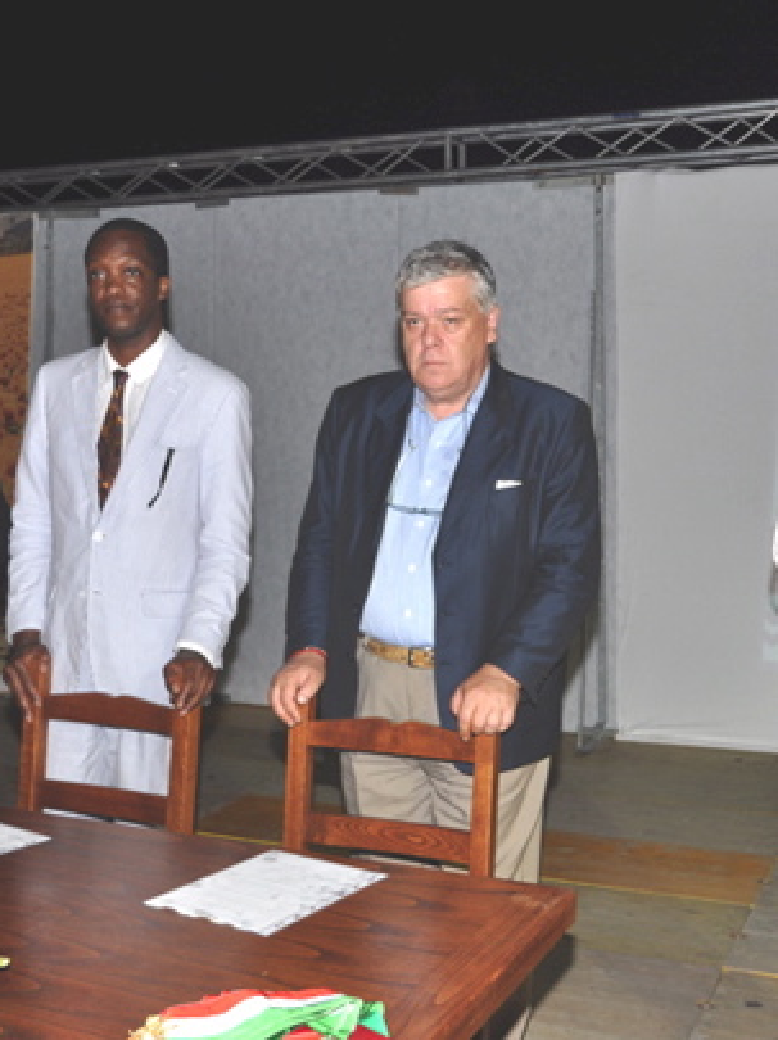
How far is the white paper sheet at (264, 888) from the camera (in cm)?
168.0
